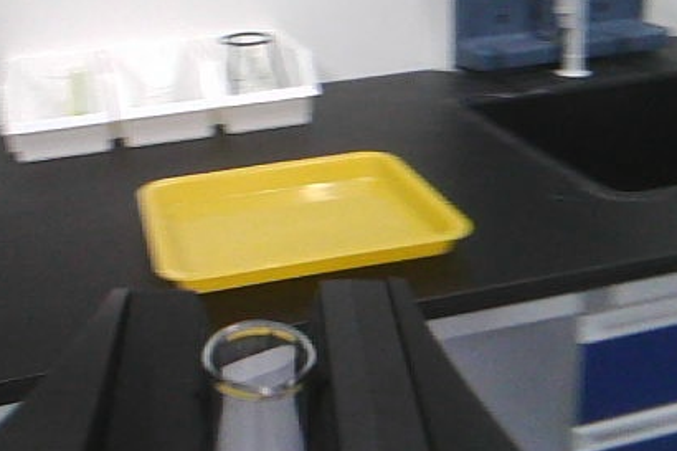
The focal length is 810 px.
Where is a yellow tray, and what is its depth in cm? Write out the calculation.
Position in the image: (289, 218)
Endpoints: (147, 241), (439, 194)
Size in pixels = sqrt((439 - 147)**2 + (241 - 194)**2) = 296 px
Real size ~ 34.0 cm
Depth = focal length * real size / size in pixels = 810 * 34.0 / 296 = 93.0 cm
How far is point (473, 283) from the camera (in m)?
0.817
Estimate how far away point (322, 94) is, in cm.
144.7
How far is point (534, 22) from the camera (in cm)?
155.8
